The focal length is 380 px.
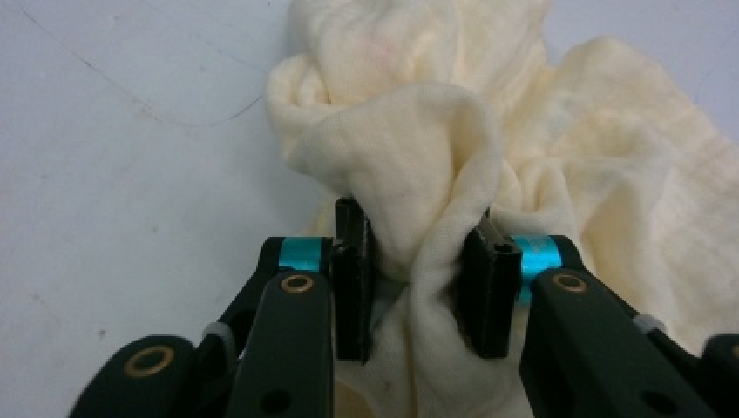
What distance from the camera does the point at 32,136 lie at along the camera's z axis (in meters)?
0.144

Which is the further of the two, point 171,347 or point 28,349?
point 28,349

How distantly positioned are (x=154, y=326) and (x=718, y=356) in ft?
0.437

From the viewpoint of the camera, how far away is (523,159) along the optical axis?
0.358 feet

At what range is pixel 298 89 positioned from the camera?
0.395 ft

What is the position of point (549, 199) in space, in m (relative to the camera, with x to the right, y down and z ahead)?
(0.047, -0.002, 0.097)

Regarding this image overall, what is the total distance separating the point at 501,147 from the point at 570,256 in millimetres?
31

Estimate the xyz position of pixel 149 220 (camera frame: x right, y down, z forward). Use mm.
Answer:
(-76, 4, 130)

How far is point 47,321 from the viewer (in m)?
0.119

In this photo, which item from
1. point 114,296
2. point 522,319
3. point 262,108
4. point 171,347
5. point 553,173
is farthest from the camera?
point 262,108

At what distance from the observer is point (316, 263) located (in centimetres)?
7.9

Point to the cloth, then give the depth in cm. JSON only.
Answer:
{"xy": [454, 147], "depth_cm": 9.4}

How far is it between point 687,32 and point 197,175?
0.641 feet

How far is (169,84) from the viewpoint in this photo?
151 mm

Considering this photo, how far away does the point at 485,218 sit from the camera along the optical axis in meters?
0.088

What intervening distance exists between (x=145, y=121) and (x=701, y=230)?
7.18 inches

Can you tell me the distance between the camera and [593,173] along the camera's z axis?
0.322 ft

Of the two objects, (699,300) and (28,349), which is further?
(28,349)
